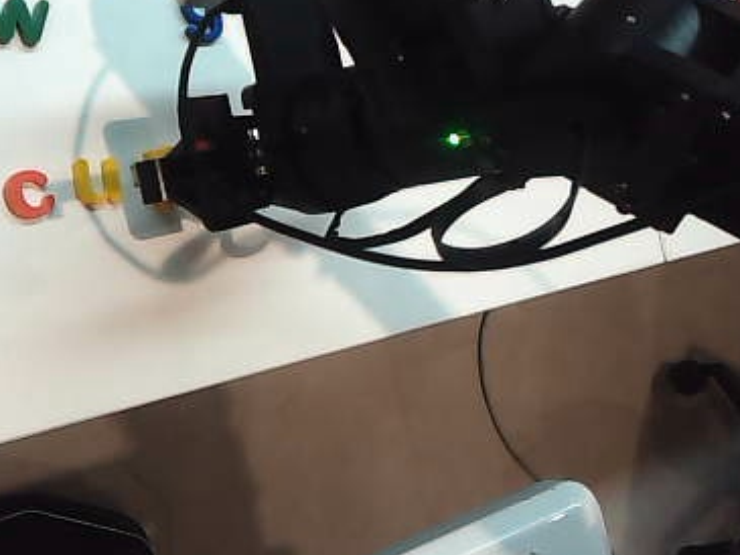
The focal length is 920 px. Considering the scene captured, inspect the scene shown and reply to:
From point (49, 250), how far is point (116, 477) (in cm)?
86.6

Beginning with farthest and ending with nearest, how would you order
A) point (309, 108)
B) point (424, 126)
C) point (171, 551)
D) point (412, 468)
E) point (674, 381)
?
point (674, 381), point (412, 468), point (171, 551), point (309, 108), point (424, 126)

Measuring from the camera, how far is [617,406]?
1.821 meters

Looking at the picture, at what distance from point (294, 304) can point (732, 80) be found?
29.4cm

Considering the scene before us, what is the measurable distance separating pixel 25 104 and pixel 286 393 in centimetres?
99.9

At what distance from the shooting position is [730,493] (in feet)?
6.524

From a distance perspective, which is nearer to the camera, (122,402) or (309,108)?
(309,108)

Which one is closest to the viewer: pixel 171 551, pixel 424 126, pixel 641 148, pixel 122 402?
pixel 641 148

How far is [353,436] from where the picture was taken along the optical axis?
146.5cm

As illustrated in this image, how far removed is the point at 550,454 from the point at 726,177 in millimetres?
1481

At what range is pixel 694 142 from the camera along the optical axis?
0.913 ft

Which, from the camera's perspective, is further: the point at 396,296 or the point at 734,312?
the point at 734,312

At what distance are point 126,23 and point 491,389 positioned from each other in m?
1.260

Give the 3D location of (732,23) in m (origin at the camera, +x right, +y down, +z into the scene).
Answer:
(0.112, -0.079, 0.289)

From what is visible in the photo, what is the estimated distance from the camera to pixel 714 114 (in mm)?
271

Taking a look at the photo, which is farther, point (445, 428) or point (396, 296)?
point (445, 428)

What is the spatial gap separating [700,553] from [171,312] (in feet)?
1.070

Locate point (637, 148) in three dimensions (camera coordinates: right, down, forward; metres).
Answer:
(0.082, -0.040, 0.285)

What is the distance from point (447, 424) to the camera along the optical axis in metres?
1.578

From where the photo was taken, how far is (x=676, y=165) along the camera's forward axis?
0.935ft

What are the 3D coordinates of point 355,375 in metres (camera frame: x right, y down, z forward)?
(-0.023, 0.157, 1.480)

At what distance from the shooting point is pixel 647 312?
1906 mm

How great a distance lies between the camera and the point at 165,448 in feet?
4.211
